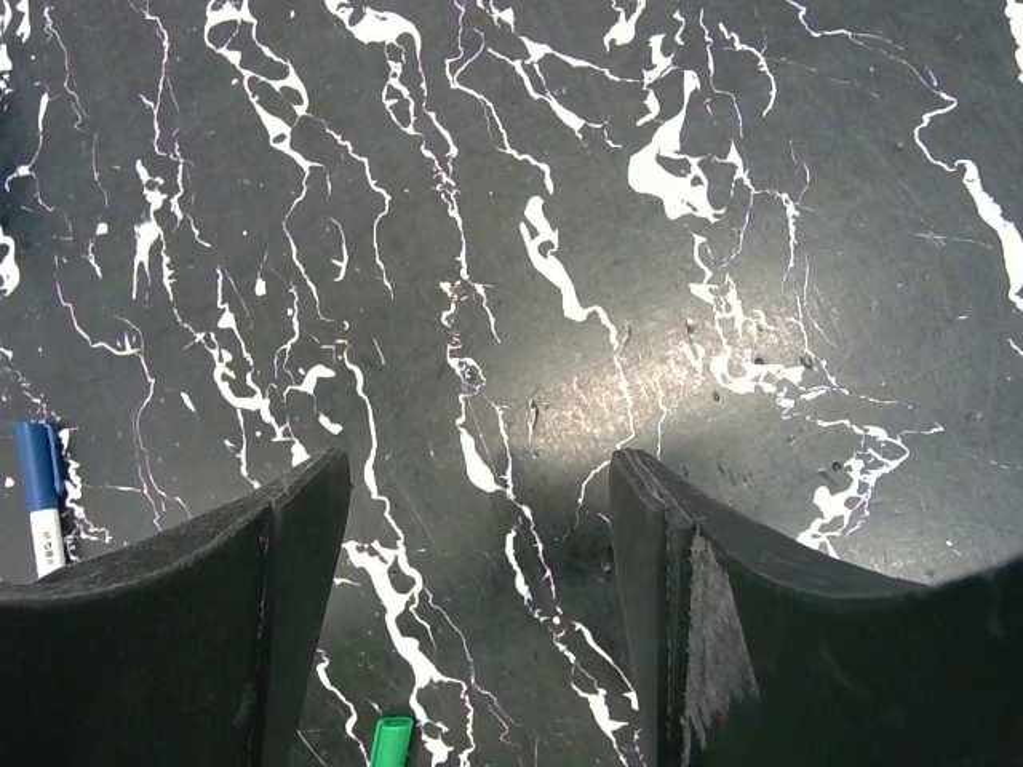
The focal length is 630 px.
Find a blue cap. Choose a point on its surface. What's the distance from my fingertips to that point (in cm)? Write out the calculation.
Where the fingertips would meet: at (478, 460), depth: about 14.9 cm
Blue cap: at (37, 440), depth: about 27.8 cm
Ahead = object depth - fingertip depth = 27.8 - 14.9 = 12.9 cm
Right of the fingertips: about -20.5 cm
Down from the fingertips: about 0.6 cm
Total distance = sqrt(ahead^2 + right^2 + down^2) = sqrt(12.9^2 + (-20.5)^2 + 0.6^2) = 24.2 cm
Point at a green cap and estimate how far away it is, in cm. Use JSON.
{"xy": [392, 739], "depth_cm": 23.1}
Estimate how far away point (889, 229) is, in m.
0.216
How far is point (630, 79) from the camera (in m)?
0.240
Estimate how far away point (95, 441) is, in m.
0.281
